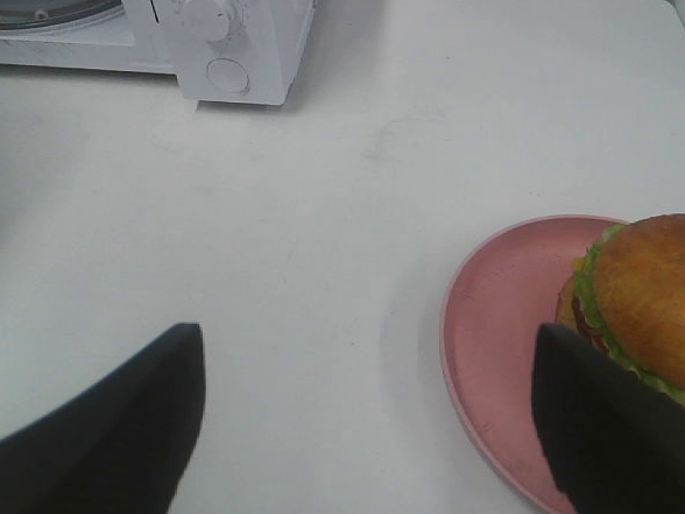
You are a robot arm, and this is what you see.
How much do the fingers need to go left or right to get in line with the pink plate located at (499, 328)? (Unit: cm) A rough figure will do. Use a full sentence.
With respect to the gripper tips, the lateral displacement of the pink plate located at (499, 328) is 9 centimeters right.

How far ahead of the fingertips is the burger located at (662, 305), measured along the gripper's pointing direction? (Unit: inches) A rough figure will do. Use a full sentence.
The approach-axis offset between the TCP and the burger located at (662, 305) is 8 inches.

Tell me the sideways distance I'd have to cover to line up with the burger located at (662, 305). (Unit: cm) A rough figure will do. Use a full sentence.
The left/right gap between the gripper fingers and the burger located at (662, 305) measures 17 centimeters right.

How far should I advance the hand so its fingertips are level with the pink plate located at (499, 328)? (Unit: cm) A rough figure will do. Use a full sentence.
Moving straight along its axis, the tool tip reaches the level of the pink plate located at (499, 328) after 23 centimeters.

